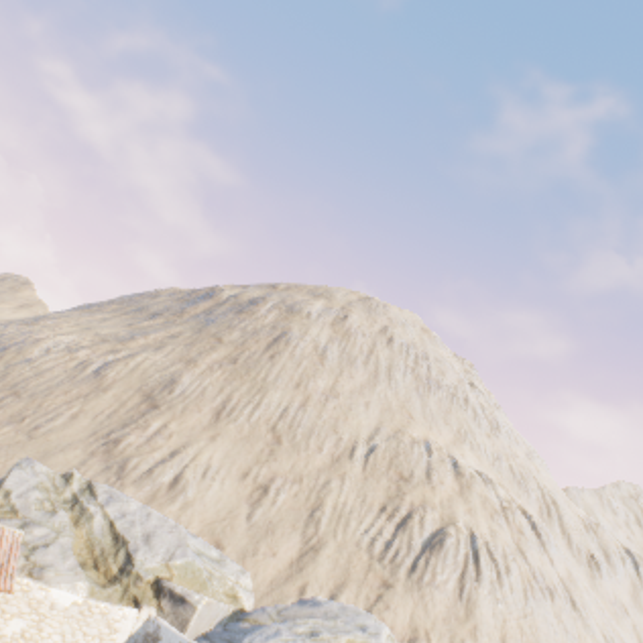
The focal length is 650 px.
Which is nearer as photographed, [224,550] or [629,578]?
[224,550]

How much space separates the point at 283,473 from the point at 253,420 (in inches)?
335

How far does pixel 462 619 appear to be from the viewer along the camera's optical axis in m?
48.0

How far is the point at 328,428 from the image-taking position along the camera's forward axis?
70774mm

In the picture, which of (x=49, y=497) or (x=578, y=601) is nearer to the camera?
(x=49, y=497)

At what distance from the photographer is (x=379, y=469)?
2589 inches

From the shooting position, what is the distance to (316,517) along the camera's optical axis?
56047mm

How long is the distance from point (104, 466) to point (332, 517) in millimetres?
19550

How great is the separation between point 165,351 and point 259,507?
95.5ft

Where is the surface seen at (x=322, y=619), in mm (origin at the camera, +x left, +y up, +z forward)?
(-223, -13528, 29620)

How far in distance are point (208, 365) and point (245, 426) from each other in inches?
487

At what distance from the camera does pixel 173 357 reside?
78.1 metres

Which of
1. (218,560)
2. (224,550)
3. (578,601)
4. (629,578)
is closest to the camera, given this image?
(218,560)

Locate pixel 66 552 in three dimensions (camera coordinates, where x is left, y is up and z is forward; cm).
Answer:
(1128, -1056, 3111)

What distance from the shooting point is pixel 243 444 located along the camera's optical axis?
211 ft

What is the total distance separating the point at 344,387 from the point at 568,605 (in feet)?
113

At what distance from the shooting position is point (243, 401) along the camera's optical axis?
70730 millimetres

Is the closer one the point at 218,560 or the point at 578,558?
the point at 218,560

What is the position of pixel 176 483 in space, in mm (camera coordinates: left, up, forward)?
(11610, -13597, 55693)

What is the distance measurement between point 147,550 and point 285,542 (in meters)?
21.8

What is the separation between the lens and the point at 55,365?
74.1 meters

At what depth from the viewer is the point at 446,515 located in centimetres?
5968

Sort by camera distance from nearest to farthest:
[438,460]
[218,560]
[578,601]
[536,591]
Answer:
[218,560]
[536,591]
[578,601]
[438,460]
